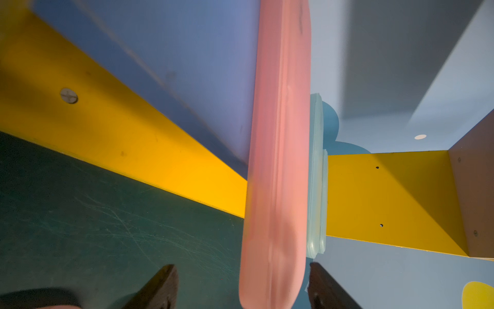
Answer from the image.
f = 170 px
1. What is the Euclidean distance from the gripper fingertips to the pink case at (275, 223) (centimeters)?
about 3.6 cm
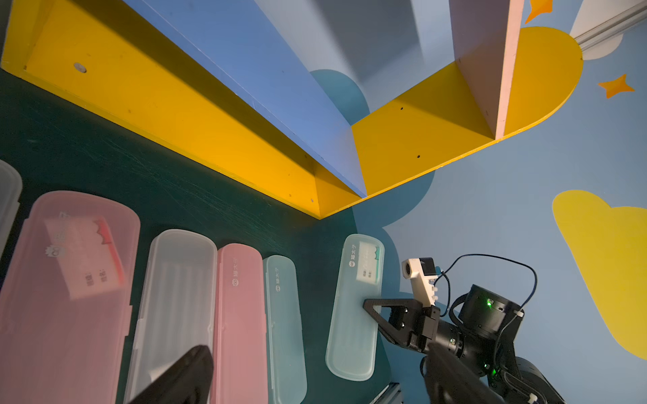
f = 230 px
2. What is the Euclidean distance from the gripper fingertips to the outermost teal case at (286, 358) (centimeters)?
about 30.1 cm
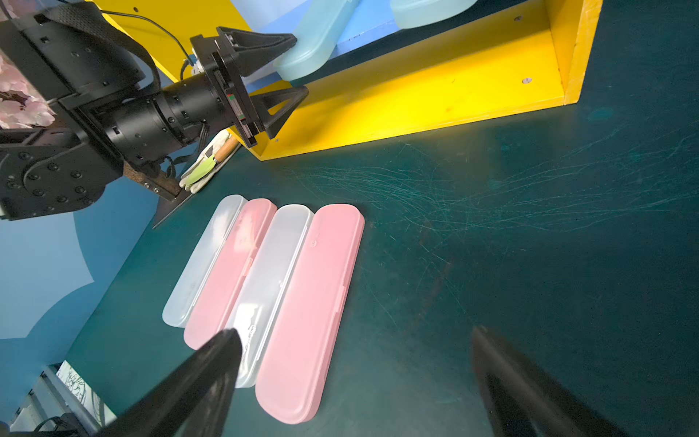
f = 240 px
3. What is the Euclidean distance from the gripper fingertips to the pink case at (295, 366) (centimeters)?
about 19.8 cm
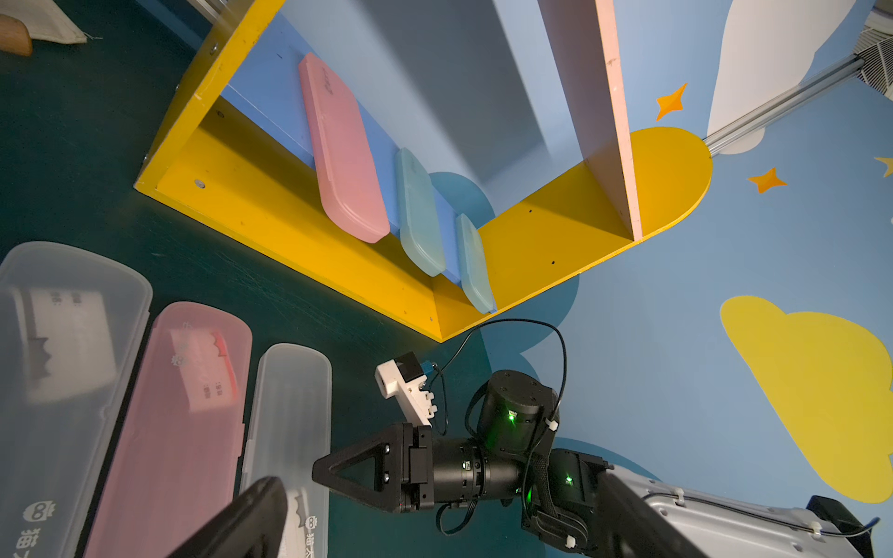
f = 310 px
4. What is the Euclidean distance from the gripper fingertips to the pink case at (172, 475) (centimeters)?
about 23.9 cm
